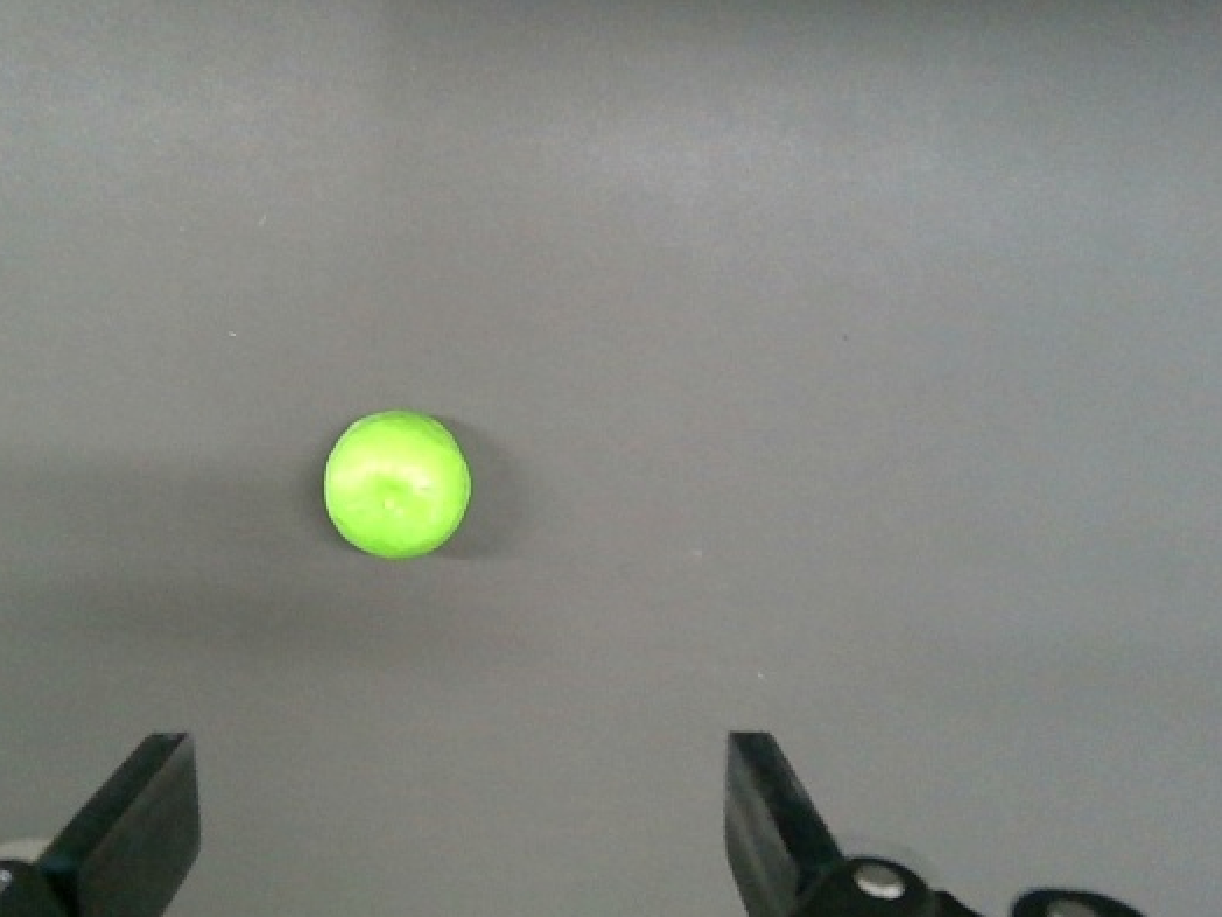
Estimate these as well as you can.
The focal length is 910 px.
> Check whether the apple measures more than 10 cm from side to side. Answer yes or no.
No
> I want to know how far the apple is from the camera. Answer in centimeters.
44.9
